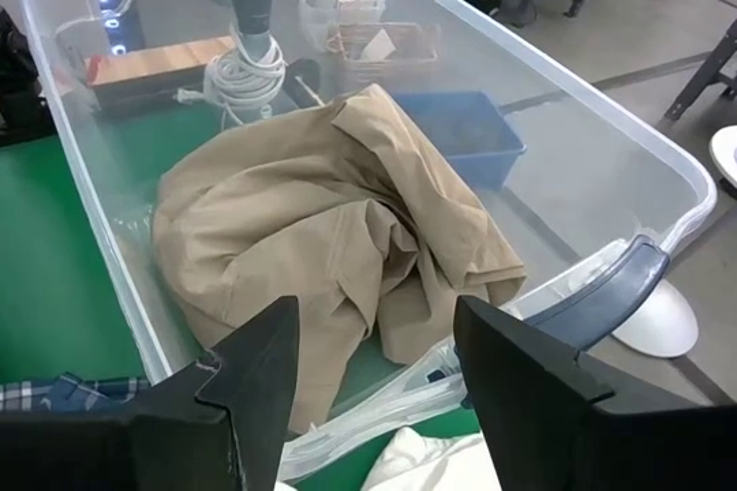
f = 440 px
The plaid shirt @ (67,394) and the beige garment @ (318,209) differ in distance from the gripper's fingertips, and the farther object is the plaid shirt.
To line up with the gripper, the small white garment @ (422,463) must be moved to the left in this image.
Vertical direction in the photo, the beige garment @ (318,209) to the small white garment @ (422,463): down.
